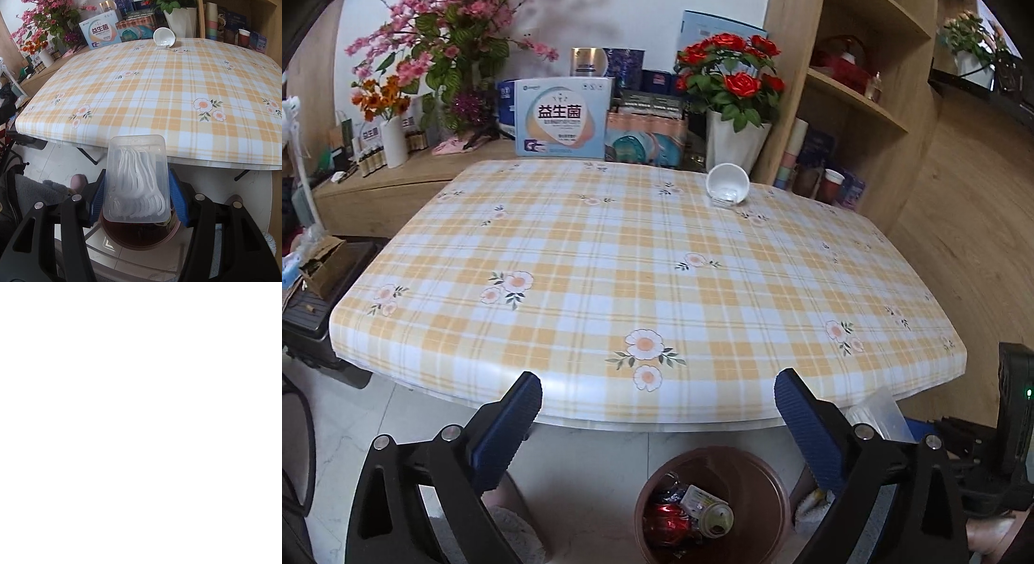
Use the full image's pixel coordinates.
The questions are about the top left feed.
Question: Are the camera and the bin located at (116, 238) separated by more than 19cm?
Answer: Yes

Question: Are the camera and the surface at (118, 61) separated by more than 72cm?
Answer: No

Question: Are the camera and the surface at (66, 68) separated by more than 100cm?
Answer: No

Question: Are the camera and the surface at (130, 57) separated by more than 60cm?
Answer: No

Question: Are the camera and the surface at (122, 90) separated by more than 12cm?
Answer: Yes

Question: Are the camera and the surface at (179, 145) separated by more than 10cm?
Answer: Yes

